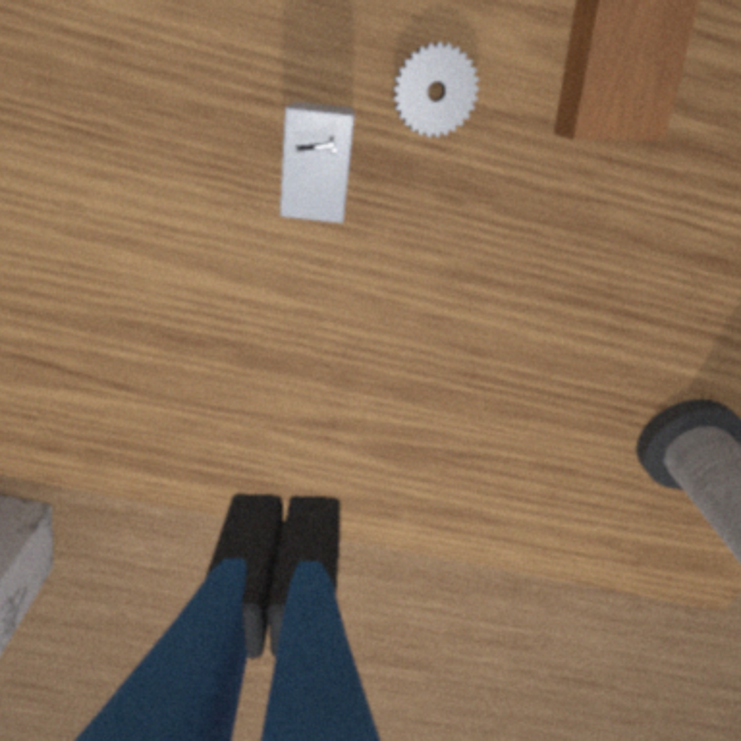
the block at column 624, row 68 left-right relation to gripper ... right
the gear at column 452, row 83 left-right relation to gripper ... right
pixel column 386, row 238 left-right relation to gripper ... right
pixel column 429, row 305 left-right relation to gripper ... right
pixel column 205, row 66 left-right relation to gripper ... left
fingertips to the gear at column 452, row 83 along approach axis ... 0.34 m
